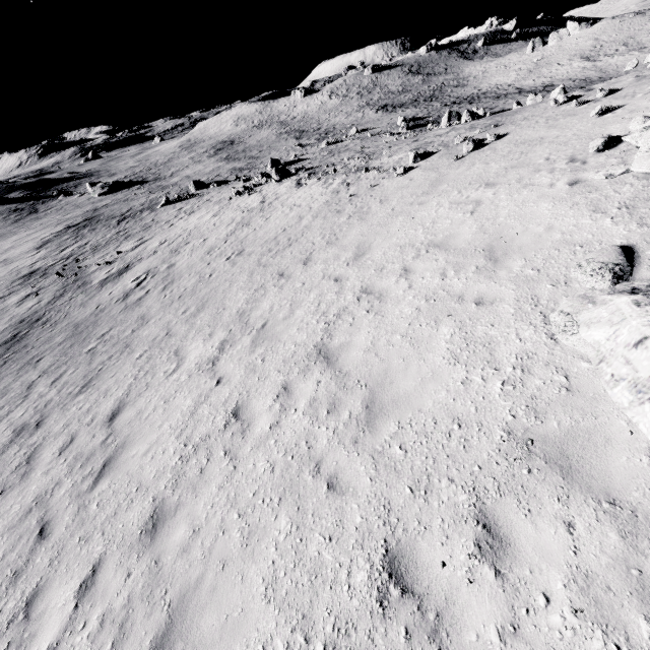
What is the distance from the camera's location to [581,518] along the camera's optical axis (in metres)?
3.31

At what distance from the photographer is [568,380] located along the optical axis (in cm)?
434

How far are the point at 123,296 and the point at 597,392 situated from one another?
57.4ft

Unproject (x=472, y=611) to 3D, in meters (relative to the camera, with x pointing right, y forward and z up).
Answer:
(1.44, 3.17, -2.80)

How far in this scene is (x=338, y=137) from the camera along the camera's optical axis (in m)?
51.5

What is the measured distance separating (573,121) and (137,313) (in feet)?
55.9

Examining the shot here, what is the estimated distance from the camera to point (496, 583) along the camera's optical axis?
325cm

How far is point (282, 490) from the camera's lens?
4.98 meters

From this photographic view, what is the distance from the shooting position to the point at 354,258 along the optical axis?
32.2 ft

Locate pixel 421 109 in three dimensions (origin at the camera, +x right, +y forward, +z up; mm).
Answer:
(17169, 57531, 38204)

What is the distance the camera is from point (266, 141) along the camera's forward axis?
69062mm

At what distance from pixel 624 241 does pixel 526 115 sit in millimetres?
11828

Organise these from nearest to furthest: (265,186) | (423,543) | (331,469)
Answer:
1. (423,543)
2. (331,469)
3. (265,186)

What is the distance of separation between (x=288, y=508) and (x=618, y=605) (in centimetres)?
361

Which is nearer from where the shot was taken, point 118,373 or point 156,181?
point 118,373

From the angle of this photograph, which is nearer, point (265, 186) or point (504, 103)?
point (265, 186)

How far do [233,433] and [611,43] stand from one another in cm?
8409

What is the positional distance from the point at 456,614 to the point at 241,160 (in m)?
63.8

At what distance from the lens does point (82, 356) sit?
1165 centimetres

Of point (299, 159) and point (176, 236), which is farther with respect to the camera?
point (299, 159)

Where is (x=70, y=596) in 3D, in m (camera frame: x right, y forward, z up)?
(-3.91, 5.00, -4.18)

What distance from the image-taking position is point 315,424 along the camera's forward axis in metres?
5.68

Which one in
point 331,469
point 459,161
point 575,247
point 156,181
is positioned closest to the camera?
point 331,469
